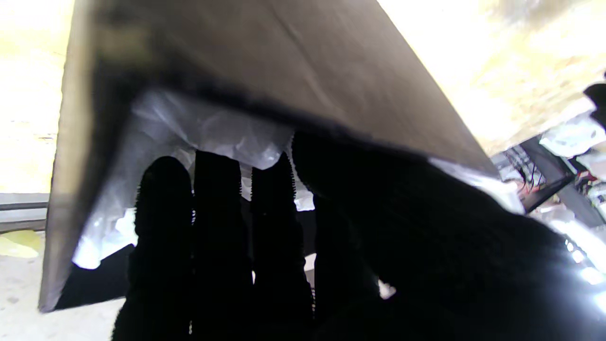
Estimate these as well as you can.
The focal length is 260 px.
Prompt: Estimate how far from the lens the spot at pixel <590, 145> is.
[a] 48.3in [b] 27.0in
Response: [b]

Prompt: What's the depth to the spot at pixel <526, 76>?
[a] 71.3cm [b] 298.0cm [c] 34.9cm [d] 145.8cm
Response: [c]

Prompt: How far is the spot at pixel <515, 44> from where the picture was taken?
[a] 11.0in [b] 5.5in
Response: [a]

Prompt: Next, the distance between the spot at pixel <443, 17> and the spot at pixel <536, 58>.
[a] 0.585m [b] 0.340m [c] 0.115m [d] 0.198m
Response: [d]

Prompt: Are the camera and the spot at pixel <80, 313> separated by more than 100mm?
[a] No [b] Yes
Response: [b]

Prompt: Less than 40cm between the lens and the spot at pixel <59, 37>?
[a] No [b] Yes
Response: [b]

